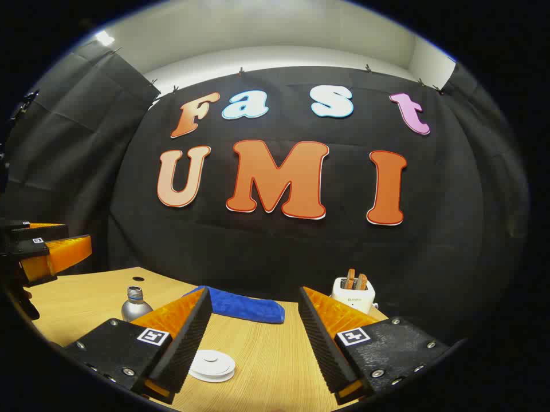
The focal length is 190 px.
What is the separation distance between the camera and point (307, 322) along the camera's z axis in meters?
0.10

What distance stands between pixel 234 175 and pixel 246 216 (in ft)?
0.62

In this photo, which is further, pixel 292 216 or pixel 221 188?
pixel 221 188

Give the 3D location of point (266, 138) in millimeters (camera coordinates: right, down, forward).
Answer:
(-28, -312, 695)

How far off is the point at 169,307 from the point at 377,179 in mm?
669

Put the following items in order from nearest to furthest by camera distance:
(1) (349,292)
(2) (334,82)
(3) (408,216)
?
(1) (349,292)
(3) (408,216)
(2) (334,82)

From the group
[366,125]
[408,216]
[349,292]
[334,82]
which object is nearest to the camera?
[349,292]

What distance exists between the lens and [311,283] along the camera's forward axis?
60.3 centimetres

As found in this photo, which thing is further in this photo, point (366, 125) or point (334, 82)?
point (334, 82)

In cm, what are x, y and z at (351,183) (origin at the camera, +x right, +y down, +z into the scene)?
(26.5, -8.6, 58.9)

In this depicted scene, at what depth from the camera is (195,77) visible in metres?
0.97

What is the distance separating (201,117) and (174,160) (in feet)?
0.99

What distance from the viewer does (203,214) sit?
27.32 inches

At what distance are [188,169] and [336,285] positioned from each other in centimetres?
78.0

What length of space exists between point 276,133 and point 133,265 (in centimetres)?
102.6

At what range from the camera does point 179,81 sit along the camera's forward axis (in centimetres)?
100.0

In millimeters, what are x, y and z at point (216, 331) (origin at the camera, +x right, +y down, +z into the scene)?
(-146, 382, 363)

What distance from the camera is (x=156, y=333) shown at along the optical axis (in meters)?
0.06

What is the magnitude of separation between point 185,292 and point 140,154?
915mm

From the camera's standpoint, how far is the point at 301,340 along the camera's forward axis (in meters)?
0.36

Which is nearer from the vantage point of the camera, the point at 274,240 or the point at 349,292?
the point at 349,292

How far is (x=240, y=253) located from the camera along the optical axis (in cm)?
65.1

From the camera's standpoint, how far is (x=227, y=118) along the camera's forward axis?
2.520 feet
